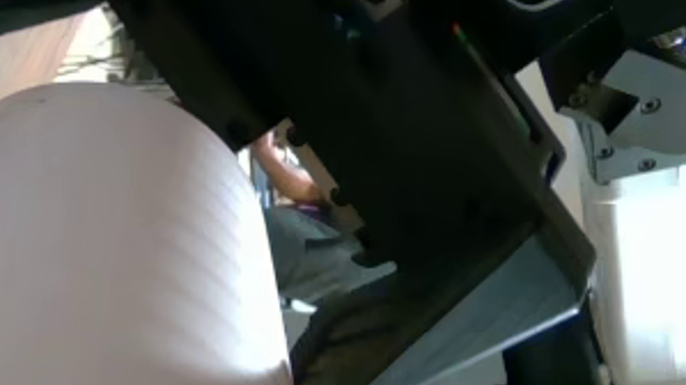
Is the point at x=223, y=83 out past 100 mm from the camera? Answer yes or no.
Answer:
yes
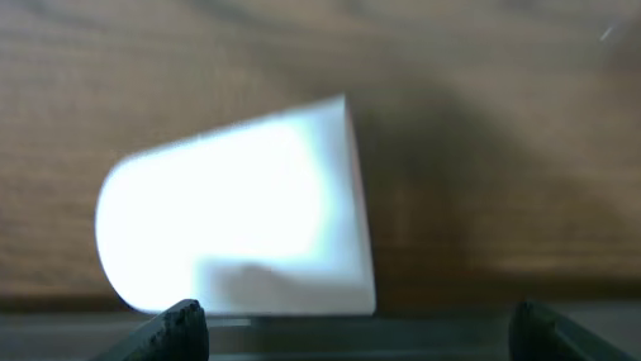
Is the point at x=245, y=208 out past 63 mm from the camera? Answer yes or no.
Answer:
yes
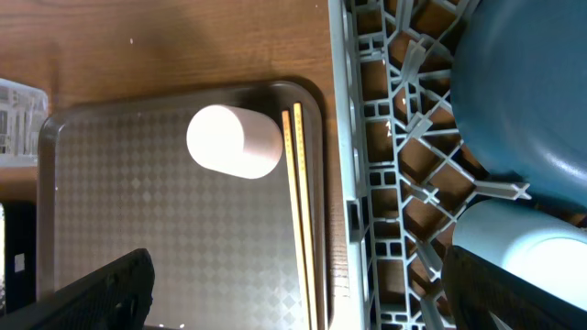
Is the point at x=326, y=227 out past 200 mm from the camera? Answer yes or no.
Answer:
yes
